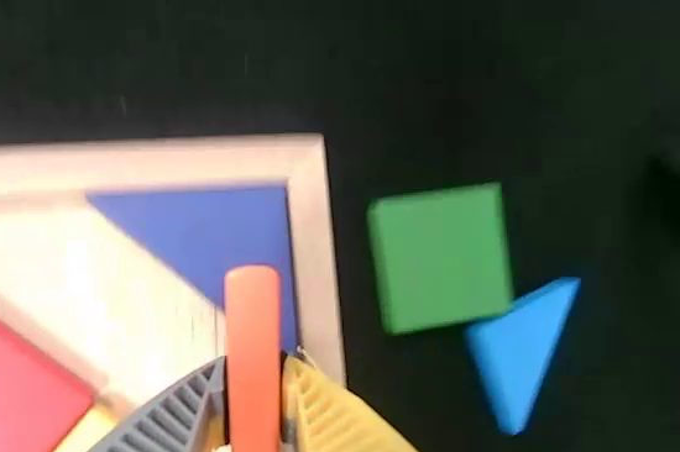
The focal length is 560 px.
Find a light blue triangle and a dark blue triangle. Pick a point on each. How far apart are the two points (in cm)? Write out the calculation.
Light blue triangle: at (522, 347), depth ≈ 16.0 cm
Dark blue triangle: at (204, 227), depth ≈ 14.4 cm
Difference across the image ≈ 9.4 cm
Depth difference = 16.0 - 14.4 = 1.6 cm
Distance = √(difference across the image² + depth difference²) = √(9.4² + 1.6²) = 9.5 cm
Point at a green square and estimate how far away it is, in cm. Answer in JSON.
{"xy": [442, 256], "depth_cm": 15.0}
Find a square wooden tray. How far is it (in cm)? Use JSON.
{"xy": [312, 247], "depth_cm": 14.9}
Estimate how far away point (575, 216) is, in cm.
16.8
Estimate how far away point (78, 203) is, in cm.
13.9
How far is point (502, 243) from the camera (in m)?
0.154
